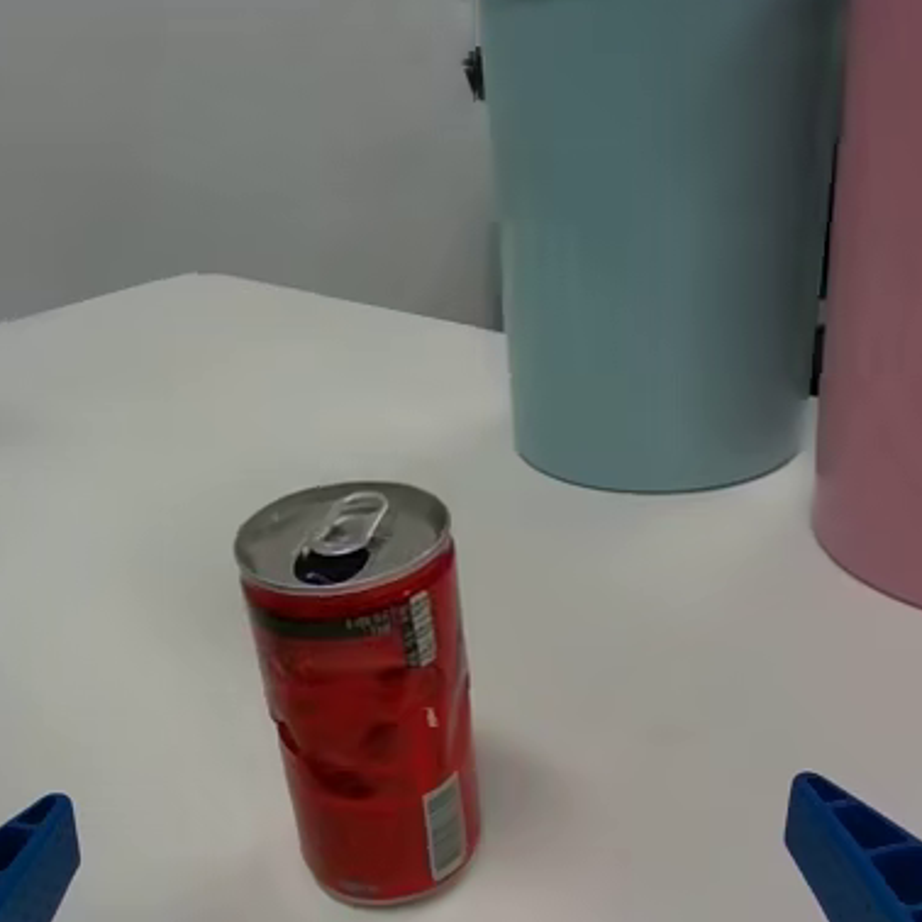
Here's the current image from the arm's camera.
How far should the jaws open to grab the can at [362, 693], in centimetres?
Approximately 5.0 centimetres.

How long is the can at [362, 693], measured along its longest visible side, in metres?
Approximately 0.112 metres.

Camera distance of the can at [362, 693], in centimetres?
Approximately 22.2 centimetres.

